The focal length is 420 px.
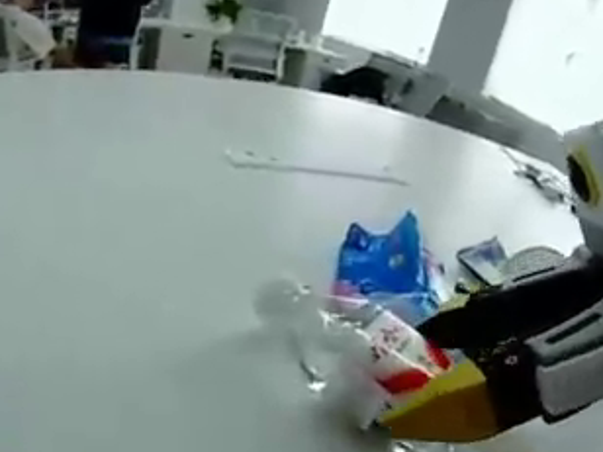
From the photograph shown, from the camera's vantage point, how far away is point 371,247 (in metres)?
0.38

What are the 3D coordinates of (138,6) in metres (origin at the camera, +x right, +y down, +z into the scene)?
(-0.921, -1.386, 2.148)

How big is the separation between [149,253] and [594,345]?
0.28 metres

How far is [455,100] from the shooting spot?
7.801 ft

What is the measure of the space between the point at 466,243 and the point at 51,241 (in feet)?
1.49

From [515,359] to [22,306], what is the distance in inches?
10.28

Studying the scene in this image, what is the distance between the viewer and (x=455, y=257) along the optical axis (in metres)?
0.45

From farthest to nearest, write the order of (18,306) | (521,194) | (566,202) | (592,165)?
(566,202)
(521,194)
(18,306)
(592,165)

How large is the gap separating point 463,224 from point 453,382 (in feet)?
1.46

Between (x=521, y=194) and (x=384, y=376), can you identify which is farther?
(x=521, y=194)

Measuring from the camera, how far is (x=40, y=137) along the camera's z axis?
17.29 inches

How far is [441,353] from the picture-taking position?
0.662ft

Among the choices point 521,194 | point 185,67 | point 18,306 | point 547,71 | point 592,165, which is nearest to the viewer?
point 592,165

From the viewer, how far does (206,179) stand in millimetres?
435

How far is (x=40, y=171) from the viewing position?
1.196ft

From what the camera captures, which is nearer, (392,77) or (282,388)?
(282,388)

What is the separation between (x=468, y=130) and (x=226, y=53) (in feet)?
6.05

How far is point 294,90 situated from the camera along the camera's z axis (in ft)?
3.50

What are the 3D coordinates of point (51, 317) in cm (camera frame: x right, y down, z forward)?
(-14.8, 5.1, 21.1)

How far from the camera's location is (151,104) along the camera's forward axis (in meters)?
0.65

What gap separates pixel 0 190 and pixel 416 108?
7.052ft

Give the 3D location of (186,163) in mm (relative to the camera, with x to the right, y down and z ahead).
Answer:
(-128, -74, 460)

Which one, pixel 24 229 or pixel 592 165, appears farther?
pixel 24 229
